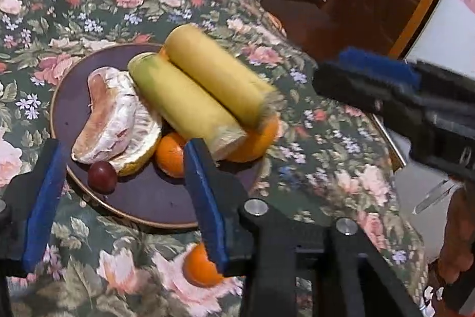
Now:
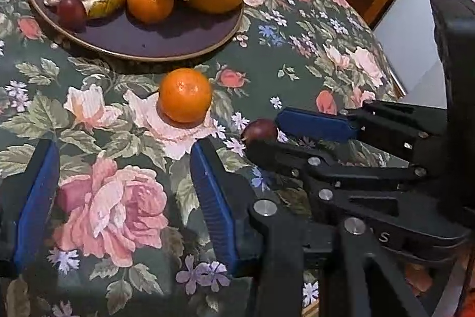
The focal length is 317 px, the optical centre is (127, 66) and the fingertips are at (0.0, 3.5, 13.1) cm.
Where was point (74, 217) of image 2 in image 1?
out of view
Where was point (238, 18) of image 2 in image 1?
[261, 164]
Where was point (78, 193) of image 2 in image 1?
out of view
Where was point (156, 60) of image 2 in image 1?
[183, 226]
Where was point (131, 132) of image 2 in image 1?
[159, 294]
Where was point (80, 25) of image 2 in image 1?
[110, 189]
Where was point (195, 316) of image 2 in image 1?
out of view
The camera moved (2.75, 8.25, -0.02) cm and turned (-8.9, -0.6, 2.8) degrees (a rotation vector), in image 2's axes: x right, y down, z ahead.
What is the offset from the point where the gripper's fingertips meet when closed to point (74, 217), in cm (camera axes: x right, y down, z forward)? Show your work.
Same point in image 1: out of view, so can't triangulate
Estimated depth: about 14.6 cm
Right of the camera: about -2.7 cm
Down from the camera: about 7.6 cm
Offset = (right, down, depth) - fingertips = (-2.7, 7.6, 14.6) - (0.0, 3.5, 13.1) = (-2.7, 4.1, 1.5) cm
Is that point where the fingertips would close? no
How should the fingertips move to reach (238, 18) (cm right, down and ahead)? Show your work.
Same point in image 1: (261, 164)
Lens distortion: too large to triangulate
Estimated depth: about 25.4 cm
Right of the camera: about 9.4 cm
Down from the camera: about -4.1 cm
Offset = (right, down, depth) - fingertips = (9.4, -4.1, 25.4) - (0.0, 3.5, 13.1) = (9.4, -7.6, 12.3) cm
Is that point where the fingertips would close? no
